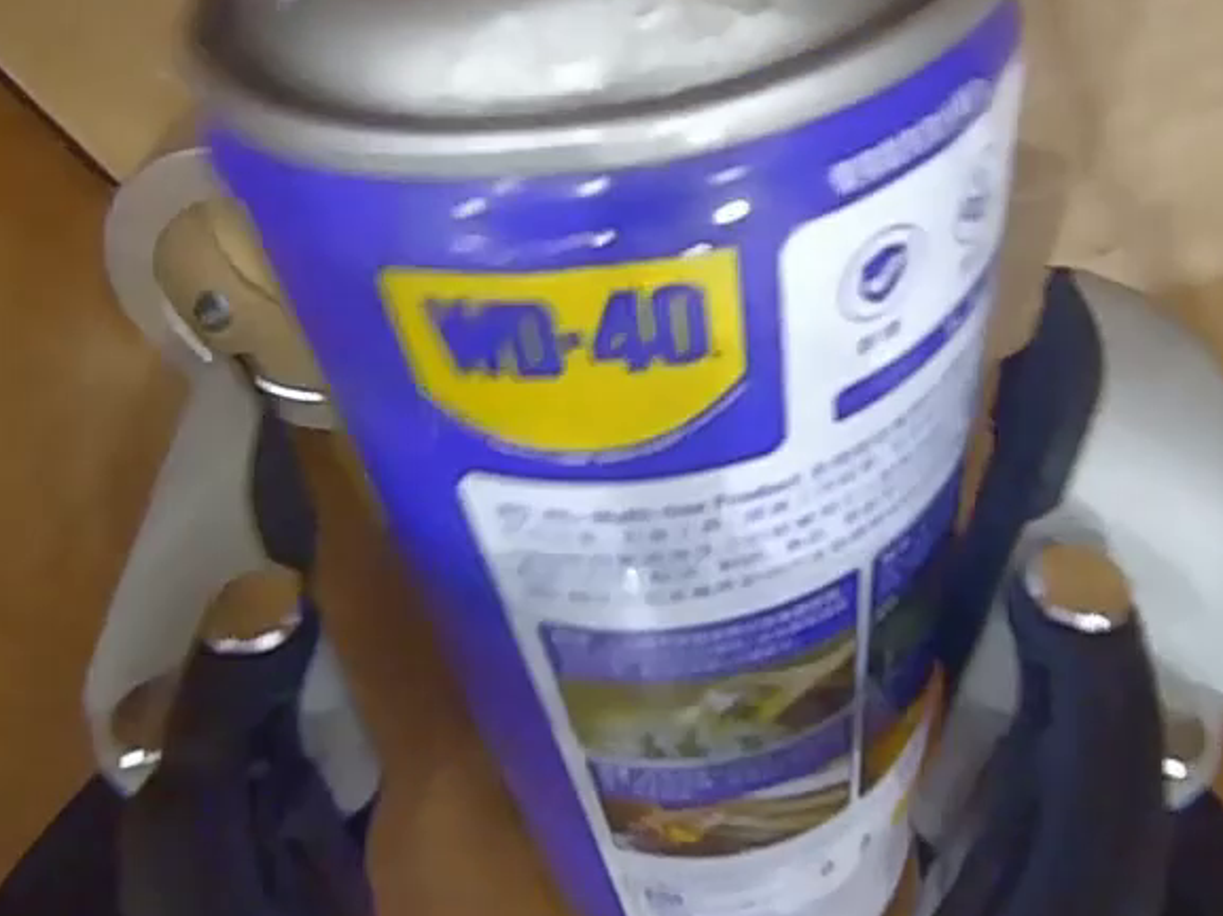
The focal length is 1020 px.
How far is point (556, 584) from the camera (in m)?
0.08
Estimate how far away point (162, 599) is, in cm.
9.1
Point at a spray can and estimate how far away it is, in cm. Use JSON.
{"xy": [613, 77], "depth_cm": 5.6}
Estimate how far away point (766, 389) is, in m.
0.07
